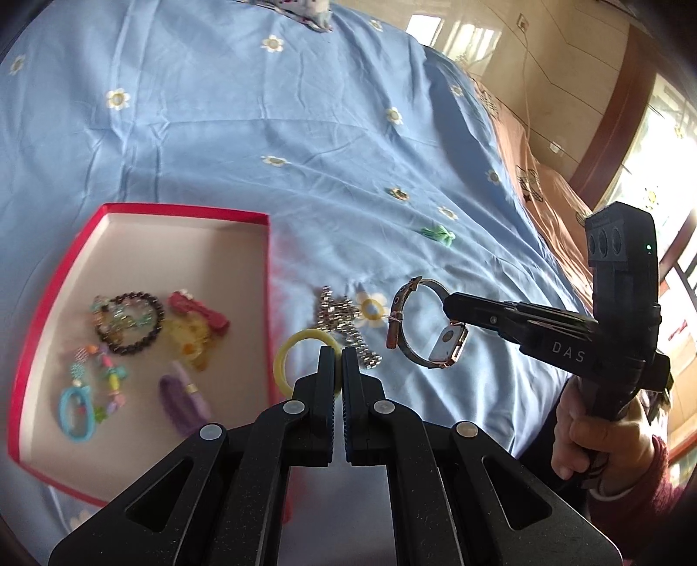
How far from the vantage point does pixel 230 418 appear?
160 millimetres

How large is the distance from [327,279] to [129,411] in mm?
224

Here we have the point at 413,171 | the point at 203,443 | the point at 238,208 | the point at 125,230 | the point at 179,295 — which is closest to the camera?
the point at 203,443

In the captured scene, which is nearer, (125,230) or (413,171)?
(125,230)

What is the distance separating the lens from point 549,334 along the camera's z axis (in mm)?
106

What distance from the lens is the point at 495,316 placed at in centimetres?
15.3

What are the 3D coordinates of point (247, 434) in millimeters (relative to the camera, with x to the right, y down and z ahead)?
(-26, 44, 69)

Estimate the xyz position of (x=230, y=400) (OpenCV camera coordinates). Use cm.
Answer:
(-7.5, 8.1, 16.9)

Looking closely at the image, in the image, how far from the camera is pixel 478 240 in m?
0.43

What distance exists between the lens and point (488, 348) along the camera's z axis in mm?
262

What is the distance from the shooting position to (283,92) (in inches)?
16.85

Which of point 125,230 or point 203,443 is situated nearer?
point 203,443

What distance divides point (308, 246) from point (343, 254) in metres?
0.04

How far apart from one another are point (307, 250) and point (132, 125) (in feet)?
1.27

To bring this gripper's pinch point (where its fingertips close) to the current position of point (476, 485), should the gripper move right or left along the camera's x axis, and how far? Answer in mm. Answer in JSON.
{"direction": "right", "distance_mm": 33}

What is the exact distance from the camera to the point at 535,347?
0.375 feet

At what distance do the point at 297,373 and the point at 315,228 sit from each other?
0.19 m

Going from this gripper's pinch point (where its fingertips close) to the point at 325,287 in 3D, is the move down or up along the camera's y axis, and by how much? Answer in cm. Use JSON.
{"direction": "up", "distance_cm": 3.4}

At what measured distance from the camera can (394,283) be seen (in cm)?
30.3

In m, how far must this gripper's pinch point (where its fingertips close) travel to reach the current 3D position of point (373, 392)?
0.04

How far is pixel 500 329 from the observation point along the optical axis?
0.15 meters

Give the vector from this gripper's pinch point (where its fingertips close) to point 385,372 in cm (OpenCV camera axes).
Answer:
(4.2, 3.8, 8.7)

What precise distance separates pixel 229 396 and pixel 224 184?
274mm

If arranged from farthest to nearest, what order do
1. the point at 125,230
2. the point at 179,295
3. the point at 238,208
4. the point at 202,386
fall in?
the point at 238,208 > the point at 125,230 > the point at 179,295 > the point at 202,386

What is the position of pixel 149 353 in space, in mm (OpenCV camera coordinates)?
(-145, 52, 168)

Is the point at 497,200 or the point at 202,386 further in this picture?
the point at 497,200

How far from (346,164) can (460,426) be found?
48.8 centimetres
